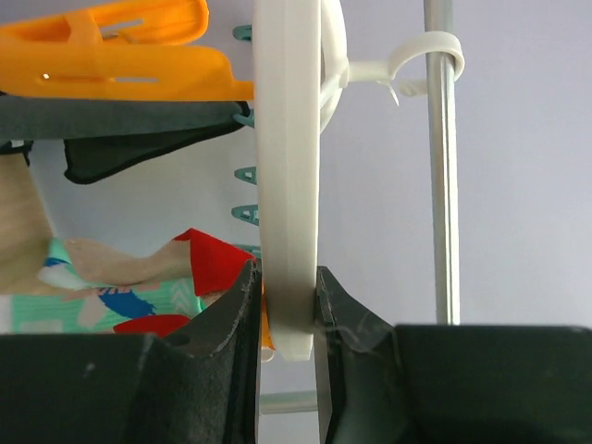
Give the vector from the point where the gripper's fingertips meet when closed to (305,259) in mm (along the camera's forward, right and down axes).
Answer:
(-37, 6, -7)

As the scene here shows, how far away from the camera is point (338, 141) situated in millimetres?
506

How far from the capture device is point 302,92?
9.0 cm

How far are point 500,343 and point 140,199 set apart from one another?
0.585 meters

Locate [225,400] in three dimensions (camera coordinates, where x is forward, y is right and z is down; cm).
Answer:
(6.6, -1.3, 3.2)

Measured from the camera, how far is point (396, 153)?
0.505 metres

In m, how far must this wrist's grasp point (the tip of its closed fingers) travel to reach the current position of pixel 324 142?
0.385

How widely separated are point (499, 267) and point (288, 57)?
1.838 ft

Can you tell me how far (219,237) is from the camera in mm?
566

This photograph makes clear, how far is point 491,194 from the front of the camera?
51.2 centimetres

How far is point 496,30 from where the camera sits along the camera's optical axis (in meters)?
0.451

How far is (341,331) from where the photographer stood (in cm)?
7.6

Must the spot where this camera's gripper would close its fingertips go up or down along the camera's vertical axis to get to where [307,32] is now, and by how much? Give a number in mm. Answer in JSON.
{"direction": "up", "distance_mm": 63}

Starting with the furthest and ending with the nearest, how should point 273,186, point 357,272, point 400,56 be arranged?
1. point 357,272
2. point 400,56
3. point 273,186

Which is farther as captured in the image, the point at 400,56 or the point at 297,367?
the point at 297,367

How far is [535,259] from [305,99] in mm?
572

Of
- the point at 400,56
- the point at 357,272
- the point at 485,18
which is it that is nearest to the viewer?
the point at 400,56

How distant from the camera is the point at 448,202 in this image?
0.967ft

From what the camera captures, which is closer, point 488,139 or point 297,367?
point 488,139

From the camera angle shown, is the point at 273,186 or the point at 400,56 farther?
the point at 400,56

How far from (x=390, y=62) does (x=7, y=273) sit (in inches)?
19.97

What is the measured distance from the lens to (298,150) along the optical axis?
0.317 ft

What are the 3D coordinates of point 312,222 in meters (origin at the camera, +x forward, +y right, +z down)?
(0.106, 0.004, 0.000)

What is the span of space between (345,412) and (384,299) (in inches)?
21.04

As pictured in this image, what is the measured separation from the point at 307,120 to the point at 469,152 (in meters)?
0.473

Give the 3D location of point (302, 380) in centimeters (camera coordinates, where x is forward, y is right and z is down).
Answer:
(64.8, 1.1, 28.1)

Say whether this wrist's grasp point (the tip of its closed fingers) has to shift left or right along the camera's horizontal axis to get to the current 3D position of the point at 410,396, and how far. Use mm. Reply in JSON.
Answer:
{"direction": "right", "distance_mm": 17}
